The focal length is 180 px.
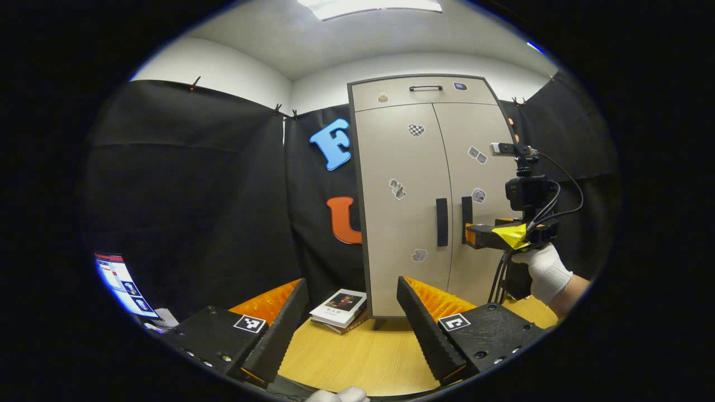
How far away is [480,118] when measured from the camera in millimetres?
399

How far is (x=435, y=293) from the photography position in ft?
0.351

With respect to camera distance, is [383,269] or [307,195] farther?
[307,195]

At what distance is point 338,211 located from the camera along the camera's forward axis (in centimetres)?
104.7

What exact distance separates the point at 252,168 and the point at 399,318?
1024 millimetres

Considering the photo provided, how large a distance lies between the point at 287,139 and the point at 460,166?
103.4 centimetres

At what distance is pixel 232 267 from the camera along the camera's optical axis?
623mm

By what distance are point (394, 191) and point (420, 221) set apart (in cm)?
12.2

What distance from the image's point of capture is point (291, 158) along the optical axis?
3.430 feet

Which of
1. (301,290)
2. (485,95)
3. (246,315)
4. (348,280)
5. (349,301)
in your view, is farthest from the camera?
(348,280)

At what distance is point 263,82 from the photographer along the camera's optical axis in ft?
3.419

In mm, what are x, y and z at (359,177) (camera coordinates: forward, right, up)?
(498, 7, 81)

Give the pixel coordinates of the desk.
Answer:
(357, 358)

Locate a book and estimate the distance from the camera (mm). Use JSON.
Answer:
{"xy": [341, 306], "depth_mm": 694}

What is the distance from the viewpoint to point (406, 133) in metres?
0.460

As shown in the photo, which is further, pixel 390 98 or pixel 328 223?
pixel 328 223

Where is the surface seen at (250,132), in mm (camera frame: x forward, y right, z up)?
(764, -580, 437)

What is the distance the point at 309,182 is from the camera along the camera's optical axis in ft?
3.472

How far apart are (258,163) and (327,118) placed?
0.549 meters
